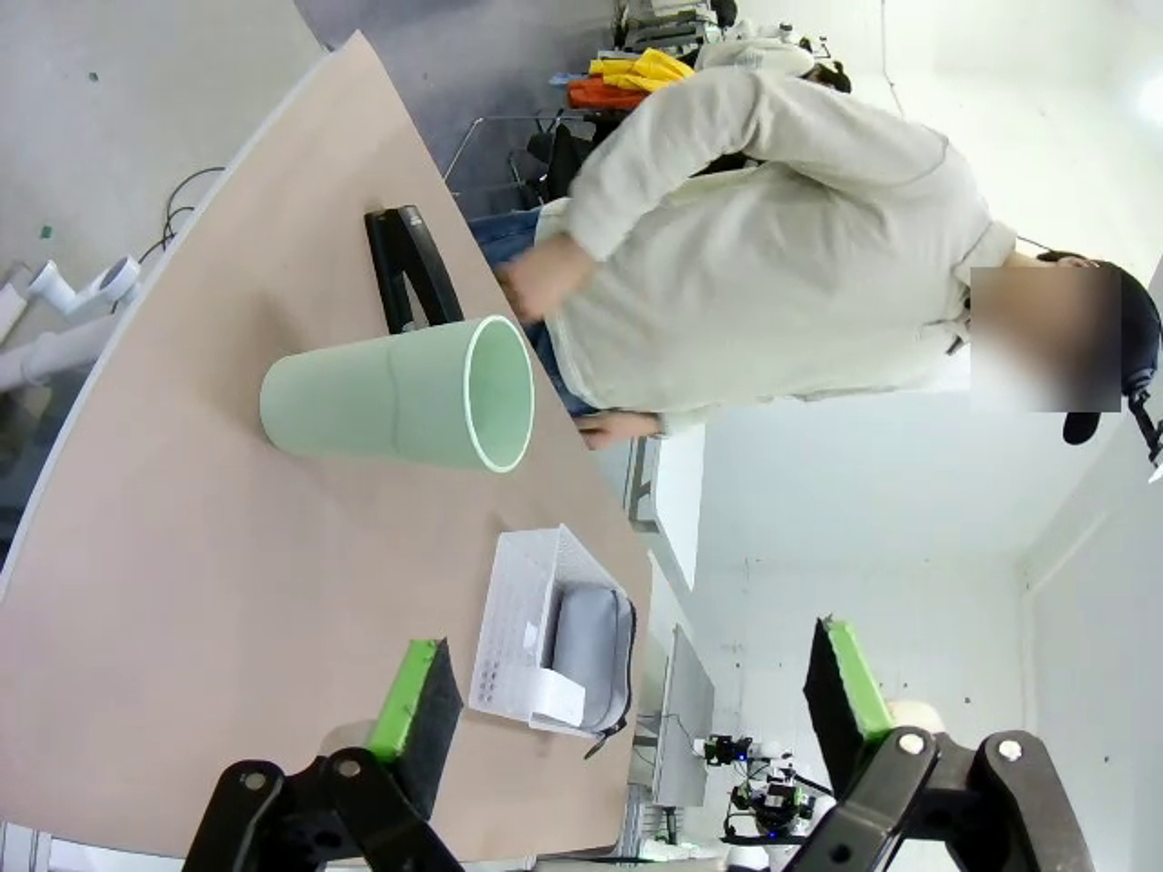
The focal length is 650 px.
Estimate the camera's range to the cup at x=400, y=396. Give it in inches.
13.2 in

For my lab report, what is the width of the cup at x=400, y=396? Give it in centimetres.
7.2 cm

